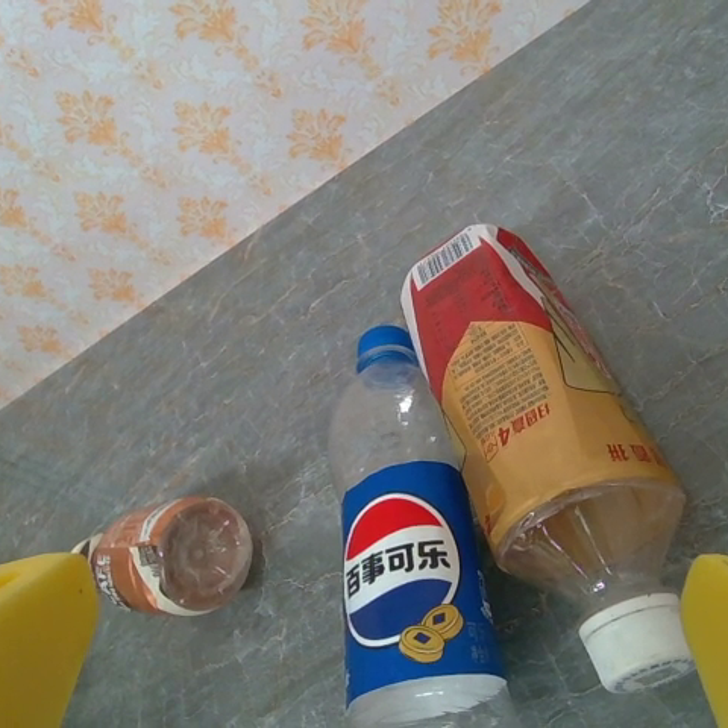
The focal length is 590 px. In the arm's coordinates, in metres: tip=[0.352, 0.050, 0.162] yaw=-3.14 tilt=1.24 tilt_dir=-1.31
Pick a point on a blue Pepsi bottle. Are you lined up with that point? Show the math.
Blue Pepsi bottle: at (422, 651)
Where the gripper would land, going straight down: (627, 694)
Gap right in the image ≈ -0.054 m
Gap up in the image ≈ 0.015 m
Image right, in the arm's axes = (cos(yaw), sin(yaw)) = (cos(-3.14), sin(-3.14)) = (-1.000, -0.002)
Image up, in the arm's axes = (-sin(yaw), cos(yaw)) = (0.002, -1.000)
Move = gap right × image right + gap up × image up = -0.054 × (-1.000, -0.002) + 0.015 × (0.002, -1.000) = (0.054, -0.015) m
Goal = tip + move = (0.352, 0.050) + (0.054, -0.015) = (0.406, 0.035) m
Distance to move = √(0.054² + (-0.015)²) = 0.056 m
Lined up (within 0.02 m)? 0.056 ≥ 0.02, so no
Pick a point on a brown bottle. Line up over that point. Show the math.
Brown bottle: at (176, 557)
Where the gripper would land, going straight down: (627, 694)
Gap right in the image ≈ -0.194 m
Gap up in the image ≈ 0.077 m
Image right, in the arm's axes = (cos(yaw), sin(yaw)) = (cos(-3.14), sin(-3.14)) = (-1.000, -0.002)
Image up, in the arm's axes = (-sin(yaw), cos(yaw)) = (0.002, -1.000)
Move = gap right × image right + gap up × image up = -0.194 × (-1.000, -0.002) + 0.077 × (0.002, -1.000) = (0.194, -0.077) m
Goal = tip + move = (0.352, 0.050) + (0.194, -0.077) = (0.546, -0.027) m
Distance to move = √(0.194² + (-0.077)²) = 0.209 m
Lined up already (within 0.02 m)? 0.209 ≥ 0.02, so no
